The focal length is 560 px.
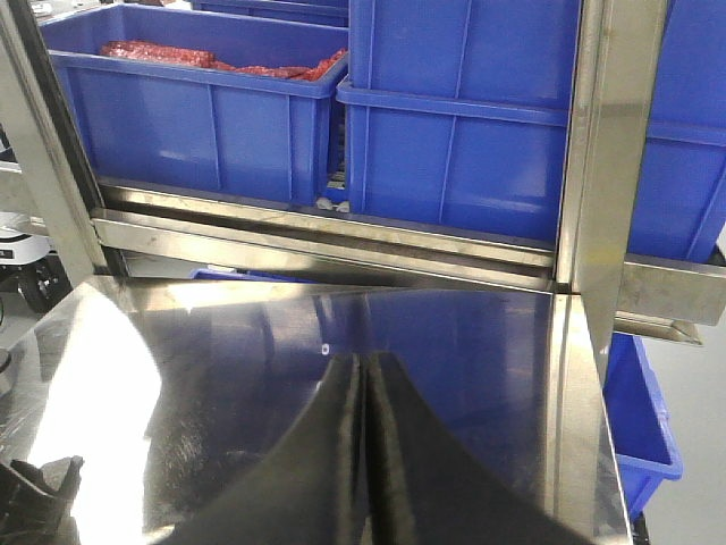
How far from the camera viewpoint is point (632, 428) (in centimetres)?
99.3

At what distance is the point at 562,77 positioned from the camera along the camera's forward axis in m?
0.593

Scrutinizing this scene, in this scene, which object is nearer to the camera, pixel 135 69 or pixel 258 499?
pixel 258 499

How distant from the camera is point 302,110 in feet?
2.213

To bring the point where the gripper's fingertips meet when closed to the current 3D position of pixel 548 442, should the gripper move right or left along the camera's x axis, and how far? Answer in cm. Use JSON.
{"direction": "right", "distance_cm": 14.7}

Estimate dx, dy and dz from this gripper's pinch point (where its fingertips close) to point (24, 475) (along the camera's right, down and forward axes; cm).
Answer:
(-22.9, 11.8, 26.1)

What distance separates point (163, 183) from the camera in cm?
77.6

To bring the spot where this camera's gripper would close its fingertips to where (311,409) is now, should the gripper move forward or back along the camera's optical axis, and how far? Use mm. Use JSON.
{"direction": "back", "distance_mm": 31}

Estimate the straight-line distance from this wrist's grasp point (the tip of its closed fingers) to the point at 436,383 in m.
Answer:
0.410

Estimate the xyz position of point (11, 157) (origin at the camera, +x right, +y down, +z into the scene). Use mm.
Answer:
(-511, -143, 820)

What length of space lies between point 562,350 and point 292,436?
1.642 feet

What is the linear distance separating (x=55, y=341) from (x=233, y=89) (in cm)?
34.9

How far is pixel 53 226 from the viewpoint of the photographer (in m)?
0.725

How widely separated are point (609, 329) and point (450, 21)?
37.5 centimetres

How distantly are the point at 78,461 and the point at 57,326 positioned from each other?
0.751 feet

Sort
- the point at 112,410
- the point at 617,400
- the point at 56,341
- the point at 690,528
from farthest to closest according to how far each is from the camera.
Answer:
the point at 690,528
the point at 617,400
the point at 56,341
the point at 112,410

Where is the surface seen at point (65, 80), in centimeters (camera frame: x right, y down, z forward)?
(-37.6, -22.2, 71.3)

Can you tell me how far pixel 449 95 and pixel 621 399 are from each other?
730 mm

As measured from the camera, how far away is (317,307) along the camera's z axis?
0.634m

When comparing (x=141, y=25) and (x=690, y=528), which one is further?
(x=690, y=528)

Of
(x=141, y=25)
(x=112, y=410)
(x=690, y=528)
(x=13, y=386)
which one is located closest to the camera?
(x=112, y=410)

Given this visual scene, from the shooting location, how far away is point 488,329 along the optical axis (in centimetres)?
57.6

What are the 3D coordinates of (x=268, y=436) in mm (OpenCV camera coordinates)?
(-80, 153, 476)

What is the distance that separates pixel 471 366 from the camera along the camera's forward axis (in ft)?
1.746

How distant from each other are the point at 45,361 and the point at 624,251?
605 mm

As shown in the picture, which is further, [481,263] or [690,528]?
[690,528]

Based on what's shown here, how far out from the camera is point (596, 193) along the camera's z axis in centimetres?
54.4
